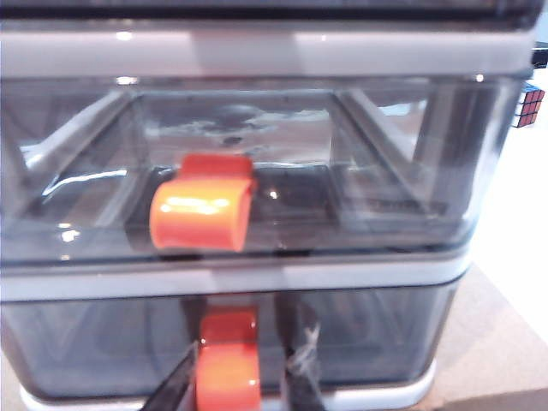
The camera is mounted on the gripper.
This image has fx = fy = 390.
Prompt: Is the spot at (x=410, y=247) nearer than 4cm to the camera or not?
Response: No.

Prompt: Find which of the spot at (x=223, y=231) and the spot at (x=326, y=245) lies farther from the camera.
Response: The spot at (x=326, y=245), by depth.

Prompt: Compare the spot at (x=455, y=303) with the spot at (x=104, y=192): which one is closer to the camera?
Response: the spot at (x=104, y=192)

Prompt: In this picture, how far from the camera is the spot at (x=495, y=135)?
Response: Close to 8.8cm.

